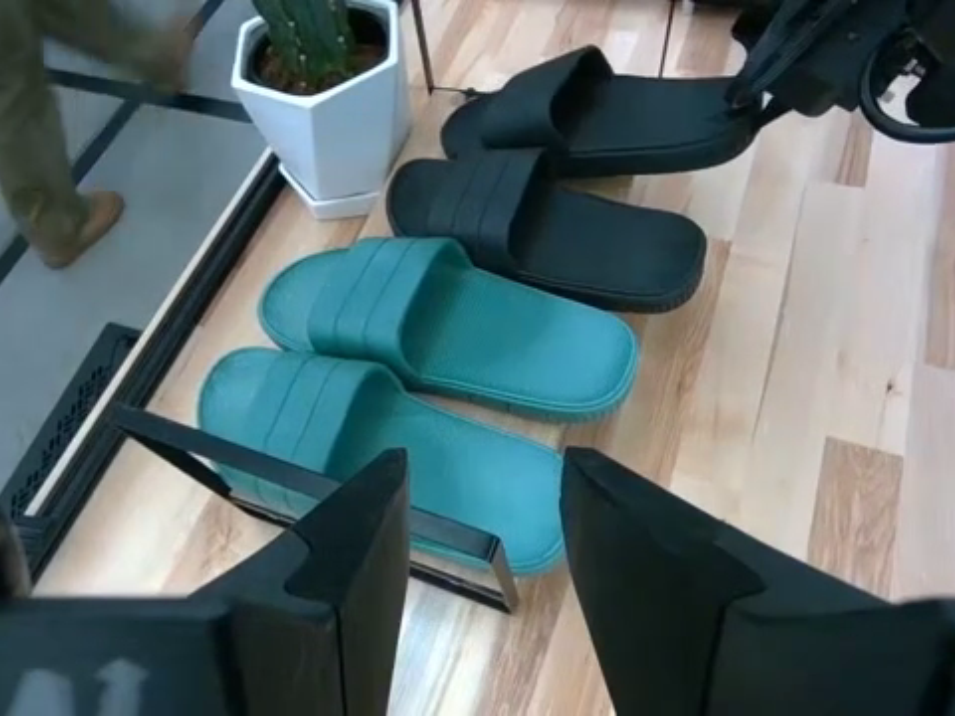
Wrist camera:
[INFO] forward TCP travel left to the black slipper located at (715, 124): 33.9 cm
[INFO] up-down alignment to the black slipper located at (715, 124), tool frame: 6.0 cm up
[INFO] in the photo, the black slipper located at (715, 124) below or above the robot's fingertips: above
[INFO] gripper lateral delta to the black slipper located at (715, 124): 17.0 cm right
